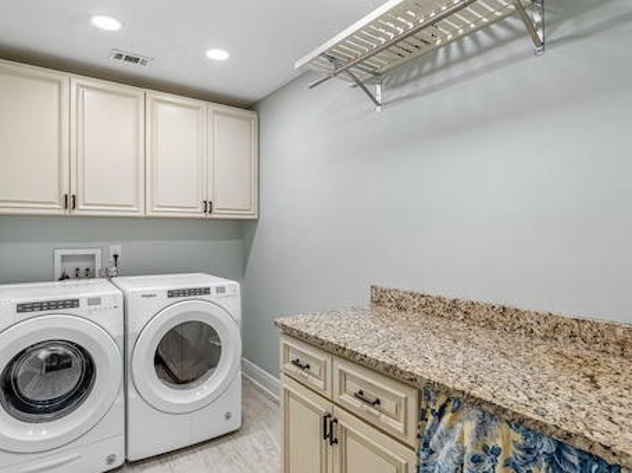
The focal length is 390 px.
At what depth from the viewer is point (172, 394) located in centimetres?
224

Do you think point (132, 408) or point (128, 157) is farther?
point (128, 157)

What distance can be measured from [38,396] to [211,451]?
0.98m

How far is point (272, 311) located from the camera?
2977 mm

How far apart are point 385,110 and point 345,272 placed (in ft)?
3.06

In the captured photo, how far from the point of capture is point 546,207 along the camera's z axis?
1.43 metres

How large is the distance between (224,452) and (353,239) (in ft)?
4.78

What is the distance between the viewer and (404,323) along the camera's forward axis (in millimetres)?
1662

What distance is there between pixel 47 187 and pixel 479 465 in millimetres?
2544

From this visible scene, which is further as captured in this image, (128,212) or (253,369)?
(253,369)

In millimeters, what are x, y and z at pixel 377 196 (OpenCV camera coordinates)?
(320, -217, 2086)

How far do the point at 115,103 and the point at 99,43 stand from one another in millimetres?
421

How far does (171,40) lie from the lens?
2119 millimetres

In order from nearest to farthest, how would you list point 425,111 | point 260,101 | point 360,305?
point 425,111 < point 360,305 < point 260,101

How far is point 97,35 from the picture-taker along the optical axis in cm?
204

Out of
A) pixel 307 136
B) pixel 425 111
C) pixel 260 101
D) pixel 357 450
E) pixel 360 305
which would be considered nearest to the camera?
pixel 357 450

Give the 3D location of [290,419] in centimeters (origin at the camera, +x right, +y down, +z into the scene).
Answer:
(-11, 77, 165)

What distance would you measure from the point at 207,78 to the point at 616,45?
227 centimetres

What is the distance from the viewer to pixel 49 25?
1932mm

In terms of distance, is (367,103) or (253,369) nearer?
(367,103)

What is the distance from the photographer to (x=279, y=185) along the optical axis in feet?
9.49

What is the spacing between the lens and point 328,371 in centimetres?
144

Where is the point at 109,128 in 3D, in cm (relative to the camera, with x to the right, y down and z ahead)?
(-135, -71, 246)
